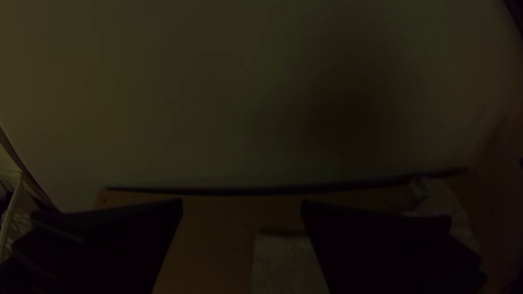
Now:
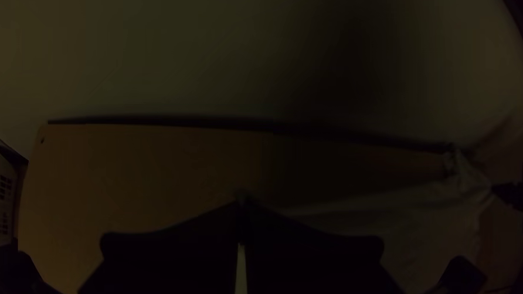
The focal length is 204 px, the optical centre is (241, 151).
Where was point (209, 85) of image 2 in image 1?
[233, 169]
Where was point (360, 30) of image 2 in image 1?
[316, 126]
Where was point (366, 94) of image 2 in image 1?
[333, 160]
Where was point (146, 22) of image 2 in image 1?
[197, 136]
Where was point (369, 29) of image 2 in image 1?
[322, 123]
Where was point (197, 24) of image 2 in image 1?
[225, 138]
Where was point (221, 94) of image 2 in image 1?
[241, 174]
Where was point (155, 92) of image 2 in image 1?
[198, 174]
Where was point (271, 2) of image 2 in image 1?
[263, 124]
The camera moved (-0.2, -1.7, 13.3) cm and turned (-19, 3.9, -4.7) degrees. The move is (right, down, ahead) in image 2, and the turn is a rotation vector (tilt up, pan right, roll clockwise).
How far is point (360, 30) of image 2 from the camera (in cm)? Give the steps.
In image 1: (316, 126)
Lens distortion: too large to triangulate
Depth: about 12.4 cm
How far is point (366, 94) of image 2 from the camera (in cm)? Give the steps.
In image 1: (333, 160)
Lens distortion: too large to triangulate
Depth: about 19.5 cm
